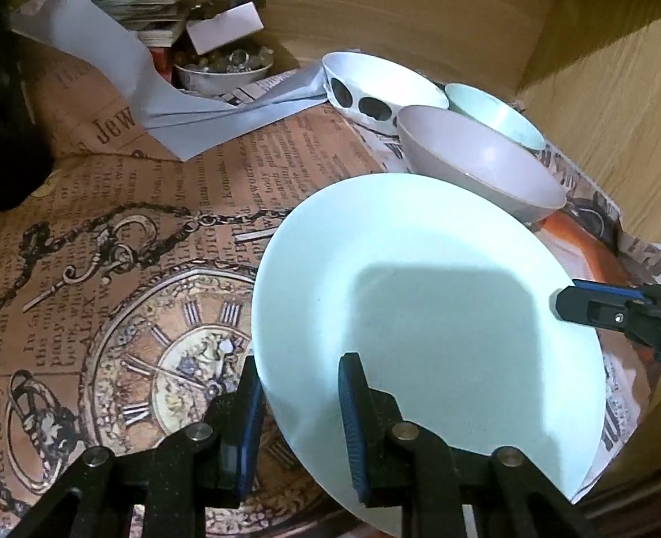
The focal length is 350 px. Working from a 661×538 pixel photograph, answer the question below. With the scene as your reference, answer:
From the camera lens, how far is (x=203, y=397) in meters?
0.14

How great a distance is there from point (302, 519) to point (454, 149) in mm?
324

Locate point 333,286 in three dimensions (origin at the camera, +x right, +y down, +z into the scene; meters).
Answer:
(0.001, 0.007, 0.152)

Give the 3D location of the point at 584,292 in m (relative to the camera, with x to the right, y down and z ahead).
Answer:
(0.134, 0.011, 0.148)

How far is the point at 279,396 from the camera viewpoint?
0.10m

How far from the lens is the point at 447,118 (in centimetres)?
30.7

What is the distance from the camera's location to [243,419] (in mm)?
82

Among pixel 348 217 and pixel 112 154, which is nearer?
pixel 348 217

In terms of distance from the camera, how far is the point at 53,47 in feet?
0.54

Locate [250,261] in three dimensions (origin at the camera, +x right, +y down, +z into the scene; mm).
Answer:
(-45, -4, 192)

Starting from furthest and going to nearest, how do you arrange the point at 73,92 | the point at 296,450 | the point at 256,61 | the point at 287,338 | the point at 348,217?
the point at 256,61
the point at 73,92
the point at 348,217
the point at 287,338
the point at 296,450

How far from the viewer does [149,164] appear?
0.23 m

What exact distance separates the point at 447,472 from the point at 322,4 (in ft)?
1.49

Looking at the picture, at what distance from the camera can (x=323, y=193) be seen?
0.543 ft

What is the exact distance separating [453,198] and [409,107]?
128 mm

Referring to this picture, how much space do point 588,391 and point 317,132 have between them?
30.0 cm

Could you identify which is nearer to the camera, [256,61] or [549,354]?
[549,354]

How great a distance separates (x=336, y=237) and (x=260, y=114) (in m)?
0.21

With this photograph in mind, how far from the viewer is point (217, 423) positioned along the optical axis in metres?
0.08

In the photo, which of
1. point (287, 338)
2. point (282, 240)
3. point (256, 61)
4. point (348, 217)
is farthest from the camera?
point (256, 61)

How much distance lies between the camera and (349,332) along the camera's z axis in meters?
0.14

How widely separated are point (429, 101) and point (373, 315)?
32.0 cm

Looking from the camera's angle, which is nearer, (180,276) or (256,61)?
(180,276)
